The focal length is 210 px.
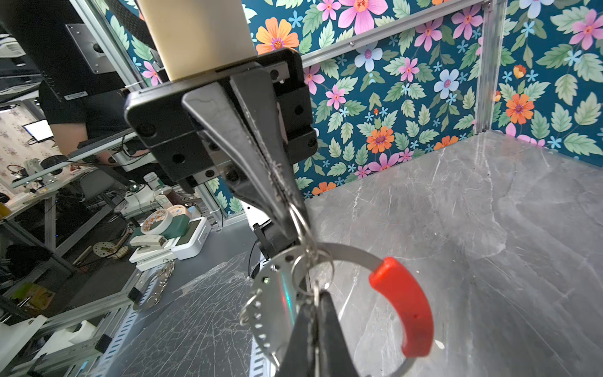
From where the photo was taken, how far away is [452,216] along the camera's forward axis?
0.504 metres

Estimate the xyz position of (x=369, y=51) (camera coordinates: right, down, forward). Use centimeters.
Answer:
(16.2, -36.9, 64.1)

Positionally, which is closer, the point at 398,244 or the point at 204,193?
the point at 398,244

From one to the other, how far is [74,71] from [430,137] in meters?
1.111

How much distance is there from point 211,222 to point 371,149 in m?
0.655

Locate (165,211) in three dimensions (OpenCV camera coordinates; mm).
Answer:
(-519, 97, 728)

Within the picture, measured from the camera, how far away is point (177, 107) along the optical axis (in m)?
0.112

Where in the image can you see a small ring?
(301,221)

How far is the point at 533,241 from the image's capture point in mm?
402

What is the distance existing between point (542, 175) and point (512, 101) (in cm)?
27.3

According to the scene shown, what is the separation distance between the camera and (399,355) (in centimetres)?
33.0

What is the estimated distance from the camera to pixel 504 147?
641mm

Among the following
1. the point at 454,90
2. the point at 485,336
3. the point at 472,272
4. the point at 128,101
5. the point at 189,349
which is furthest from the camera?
the point at 454,90

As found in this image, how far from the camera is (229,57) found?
0.134m

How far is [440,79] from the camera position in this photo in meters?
0.707

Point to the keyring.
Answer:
(282, 294)

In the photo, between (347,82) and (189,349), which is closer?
(189,349)

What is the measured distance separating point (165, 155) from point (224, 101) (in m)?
0.051

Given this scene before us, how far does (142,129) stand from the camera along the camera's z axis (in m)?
0.112
